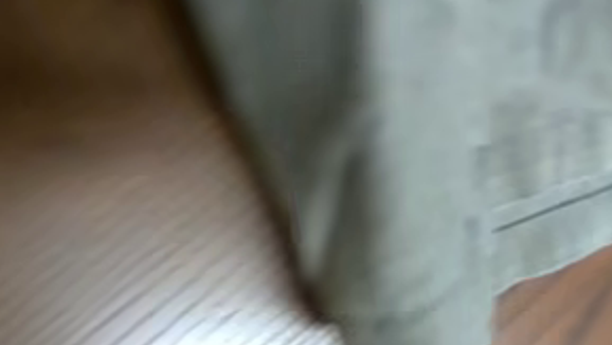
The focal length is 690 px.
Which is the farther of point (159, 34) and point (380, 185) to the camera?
point (380, 185)

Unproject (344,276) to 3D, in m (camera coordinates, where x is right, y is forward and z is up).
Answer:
(0.011, 0.191, -0.029)

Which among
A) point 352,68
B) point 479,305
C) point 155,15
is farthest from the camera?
point 479,305

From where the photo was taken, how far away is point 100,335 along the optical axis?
6.55 inches

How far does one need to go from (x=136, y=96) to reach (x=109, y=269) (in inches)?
1.68

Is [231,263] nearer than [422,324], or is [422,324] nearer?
[231,263]

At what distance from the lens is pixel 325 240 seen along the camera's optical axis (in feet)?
0.616

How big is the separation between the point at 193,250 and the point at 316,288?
3.7 centimetres

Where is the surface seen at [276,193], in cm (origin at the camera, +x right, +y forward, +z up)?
(-0.8, 18.2, -0.6)

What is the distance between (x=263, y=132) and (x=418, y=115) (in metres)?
0.046

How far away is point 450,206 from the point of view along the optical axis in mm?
202

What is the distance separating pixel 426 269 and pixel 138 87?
96 millimetres

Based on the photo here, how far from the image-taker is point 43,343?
0.530 feet

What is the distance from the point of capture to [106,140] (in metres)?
0.164

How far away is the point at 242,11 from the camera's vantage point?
17.5 centimetres

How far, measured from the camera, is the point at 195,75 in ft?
0.563

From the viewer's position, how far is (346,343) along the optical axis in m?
0.192

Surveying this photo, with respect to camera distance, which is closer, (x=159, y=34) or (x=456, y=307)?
(x=159, y=34)

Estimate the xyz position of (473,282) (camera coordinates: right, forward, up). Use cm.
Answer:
(5.0, 20.6, -3.3)

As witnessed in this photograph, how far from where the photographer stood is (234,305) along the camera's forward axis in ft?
0.587

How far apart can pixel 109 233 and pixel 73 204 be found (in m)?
0.011

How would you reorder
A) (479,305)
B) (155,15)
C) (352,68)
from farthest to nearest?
(479,305) → (352,68) → (155,15)

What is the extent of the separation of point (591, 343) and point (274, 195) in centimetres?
12.5
